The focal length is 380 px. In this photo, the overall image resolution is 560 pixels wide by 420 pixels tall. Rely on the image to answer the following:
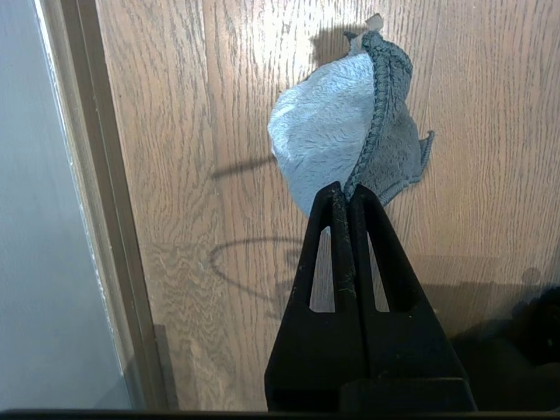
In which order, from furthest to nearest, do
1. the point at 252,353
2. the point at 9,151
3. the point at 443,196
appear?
the point at 252,353
the point at 443,196
the point at 9,151

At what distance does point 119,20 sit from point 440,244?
0.489 metres

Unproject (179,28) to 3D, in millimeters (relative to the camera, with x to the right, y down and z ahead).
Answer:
(-112, -206, 445)

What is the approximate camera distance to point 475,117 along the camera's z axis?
0.441 m

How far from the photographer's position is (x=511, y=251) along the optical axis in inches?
19.89

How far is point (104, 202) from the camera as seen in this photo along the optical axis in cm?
49.2

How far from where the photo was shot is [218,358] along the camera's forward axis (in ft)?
2.170

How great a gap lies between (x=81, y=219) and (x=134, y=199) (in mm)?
83

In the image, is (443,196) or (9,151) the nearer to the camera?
(9,151)

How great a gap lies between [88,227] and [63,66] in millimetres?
185

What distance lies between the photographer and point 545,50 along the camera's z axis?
40.1 centimetres

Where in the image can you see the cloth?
(340,128)

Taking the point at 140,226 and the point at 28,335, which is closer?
the point at 28,335

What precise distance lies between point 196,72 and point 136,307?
0.358m

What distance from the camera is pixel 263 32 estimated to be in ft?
1.430

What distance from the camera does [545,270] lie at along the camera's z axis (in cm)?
51.1

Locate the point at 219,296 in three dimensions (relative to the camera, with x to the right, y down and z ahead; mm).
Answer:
(-92, 134, 602)

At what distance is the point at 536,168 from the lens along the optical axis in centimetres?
45.6
